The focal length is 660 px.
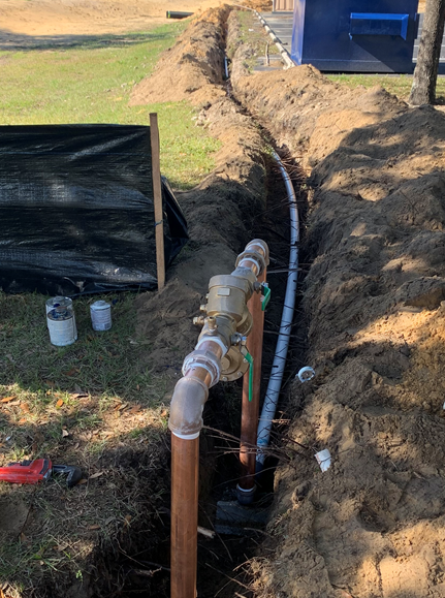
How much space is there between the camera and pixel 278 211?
7.95 metres

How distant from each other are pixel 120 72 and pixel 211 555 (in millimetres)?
15678

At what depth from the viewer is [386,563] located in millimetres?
2743

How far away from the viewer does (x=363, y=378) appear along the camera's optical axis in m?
3.69

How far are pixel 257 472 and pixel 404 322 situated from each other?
4.21 ft

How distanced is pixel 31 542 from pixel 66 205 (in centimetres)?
324

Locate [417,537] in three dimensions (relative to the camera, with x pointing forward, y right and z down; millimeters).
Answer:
(2783, 834, 1019)

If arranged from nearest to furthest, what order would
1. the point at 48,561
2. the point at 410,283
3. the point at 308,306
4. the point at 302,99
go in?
the point at 48,561 < the point at 410,283 < the point at 308,306 < the point at 302,99

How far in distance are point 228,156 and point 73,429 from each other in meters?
5.32

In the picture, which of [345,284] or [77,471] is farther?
[345,284]

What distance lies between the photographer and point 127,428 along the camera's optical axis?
4.05 metres

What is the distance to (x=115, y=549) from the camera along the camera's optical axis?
330 centimetres

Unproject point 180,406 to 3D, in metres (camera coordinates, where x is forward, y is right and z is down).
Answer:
(2.40, -0.15, 0.39)

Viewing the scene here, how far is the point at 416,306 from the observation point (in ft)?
13.6

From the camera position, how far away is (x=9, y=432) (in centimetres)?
397

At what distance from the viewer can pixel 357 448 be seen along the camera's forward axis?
3.29 m

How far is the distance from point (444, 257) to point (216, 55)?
14977 millimetres

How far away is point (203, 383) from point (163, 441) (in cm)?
155

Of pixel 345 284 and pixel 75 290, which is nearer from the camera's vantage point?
pixel 345 284

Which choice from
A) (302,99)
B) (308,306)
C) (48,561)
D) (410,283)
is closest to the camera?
(48,561)

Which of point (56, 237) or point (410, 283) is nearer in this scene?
point (410, 283)

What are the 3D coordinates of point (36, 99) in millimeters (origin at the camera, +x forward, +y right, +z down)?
(14107, -3898, -4172)

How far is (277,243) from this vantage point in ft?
24.1
